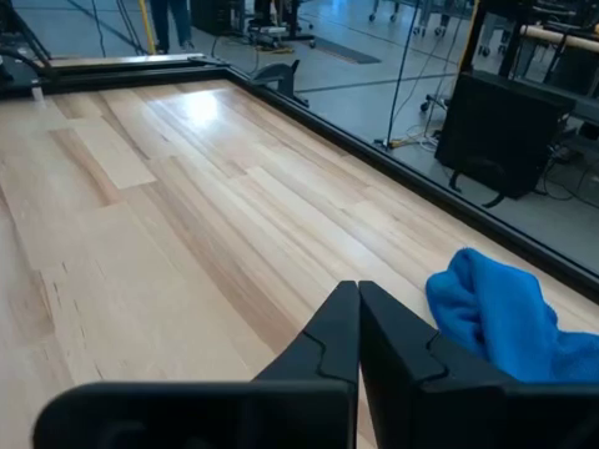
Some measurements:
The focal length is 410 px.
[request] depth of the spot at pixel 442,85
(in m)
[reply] ~3.624 m
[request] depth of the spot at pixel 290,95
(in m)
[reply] ~0.778 m
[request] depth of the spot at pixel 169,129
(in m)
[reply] ~0.572 m
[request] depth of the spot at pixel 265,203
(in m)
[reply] ~0.441 m
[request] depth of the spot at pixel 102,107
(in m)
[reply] ~0.607 m
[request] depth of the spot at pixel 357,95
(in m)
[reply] ~3.478 m
